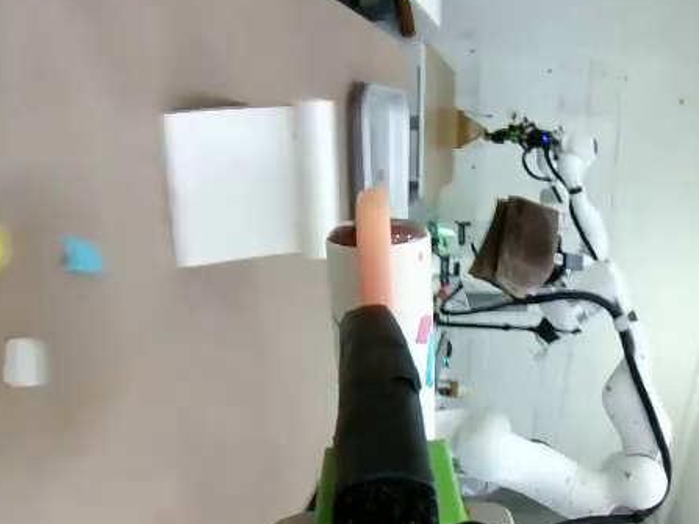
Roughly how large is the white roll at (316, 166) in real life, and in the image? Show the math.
Physical size ≈ 10.8 cm
Endpoints: (314, 99), (320, 257)
Size in pixels = √((320 − 314)² + (257 − 99)²) = 158 px
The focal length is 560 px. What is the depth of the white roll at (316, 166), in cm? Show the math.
Distance = focal length × physical size ÷ size in pixels = 560 × 10.8 ÷ 158 = 38.3 cm
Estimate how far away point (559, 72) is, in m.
3.539
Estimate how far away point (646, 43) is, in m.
3.296
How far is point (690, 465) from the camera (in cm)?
390.0
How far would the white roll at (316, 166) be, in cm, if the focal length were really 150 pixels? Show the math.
Distance = focal length × physical size ÷ size in pixels = 150 × 10.8 ÷ 158 = 10.3 cm
